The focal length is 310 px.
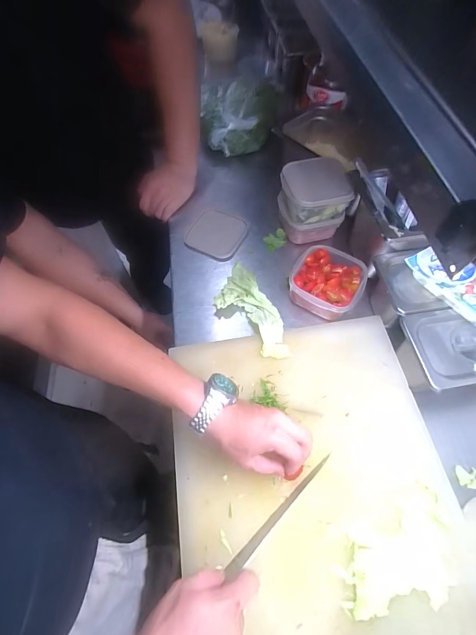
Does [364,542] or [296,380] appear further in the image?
[296,380]

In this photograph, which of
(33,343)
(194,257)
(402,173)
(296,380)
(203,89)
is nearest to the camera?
(402,173)

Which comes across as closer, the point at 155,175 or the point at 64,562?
the point at 64,562

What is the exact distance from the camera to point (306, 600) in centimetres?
35.6

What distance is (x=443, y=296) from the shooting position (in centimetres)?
45.0

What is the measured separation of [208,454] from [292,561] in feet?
0.519

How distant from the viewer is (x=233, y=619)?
0.920 feet

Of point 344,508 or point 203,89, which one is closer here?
point 344,508

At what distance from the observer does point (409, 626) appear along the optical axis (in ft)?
1.104

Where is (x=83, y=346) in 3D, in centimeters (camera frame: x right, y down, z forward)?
(-17.3, 3.2, 35.0)

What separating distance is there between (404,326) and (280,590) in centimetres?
36.3

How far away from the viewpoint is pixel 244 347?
0.499 metres

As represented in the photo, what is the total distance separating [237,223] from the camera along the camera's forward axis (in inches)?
25.89

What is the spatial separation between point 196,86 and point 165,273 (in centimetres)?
42.6

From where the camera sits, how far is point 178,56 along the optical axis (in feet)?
1.906

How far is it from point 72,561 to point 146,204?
1.976ft

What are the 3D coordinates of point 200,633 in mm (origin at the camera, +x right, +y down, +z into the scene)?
(-31, 266, 263)

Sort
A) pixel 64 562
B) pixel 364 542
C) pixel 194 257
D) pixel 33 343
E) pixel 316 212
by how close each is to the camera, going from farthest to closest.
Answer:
pixel 194 257
pixel 316 212
pixel 364 542
pixel 33 343
pixel 64 562

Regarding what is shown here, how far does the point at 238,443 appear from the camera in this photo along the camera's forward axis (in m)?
0.360

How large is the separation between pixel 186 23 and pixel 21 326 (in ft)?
1.818

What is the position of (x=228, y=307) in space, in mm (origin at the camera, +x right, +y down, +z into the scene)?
(-18, -18, 559)

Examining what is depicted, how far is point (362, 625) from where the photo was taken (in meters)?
0.340

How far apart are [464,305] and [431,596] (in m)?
0.346
